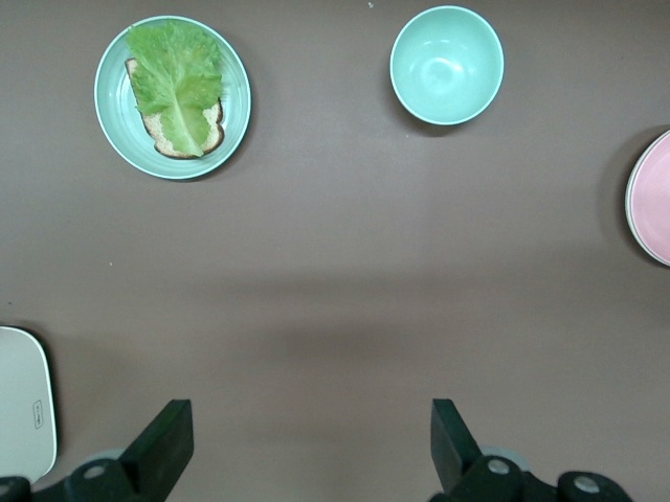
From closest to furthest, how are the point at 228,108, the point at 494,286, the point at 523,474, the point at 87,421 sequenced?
the point at 523,474 → the point at 228,108 → the point at 494,286 → the point at 87,421

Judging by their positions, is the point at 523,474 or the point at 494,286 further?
the point at 494,286

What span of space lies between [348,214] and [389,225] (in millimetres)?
59

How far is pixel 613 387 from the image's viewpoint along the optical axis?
587 millimetres

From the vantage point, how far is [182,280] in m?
0.57

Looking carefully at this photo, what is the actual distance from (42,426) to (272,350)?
33.9cm

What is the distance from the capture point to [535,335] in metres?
0.58

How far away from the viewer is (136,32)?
1.630ft

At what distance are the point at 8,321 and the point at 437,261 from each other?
0.62 meters

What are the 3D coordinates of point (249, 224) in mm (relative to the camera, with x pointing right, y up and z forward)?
(-122, 43, 559)

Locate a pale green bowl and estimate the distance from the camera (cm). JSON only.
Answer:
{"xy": [447, 65], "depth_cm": 51.4}

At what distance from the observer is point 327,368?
0.59 m

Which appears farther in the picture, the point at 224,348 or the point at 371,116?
the point at 224,348

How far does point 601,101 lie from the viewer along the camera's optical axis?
53.0 cm

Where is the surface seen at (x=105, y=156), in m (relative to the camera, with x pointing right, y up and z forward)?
(-0.318, 0.136, 0.549)

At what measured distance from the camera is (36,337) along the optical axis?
587 millimetres

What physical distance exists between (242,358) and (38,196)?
0.36 metres

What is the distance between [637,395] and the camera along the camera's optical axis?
58.9 cm
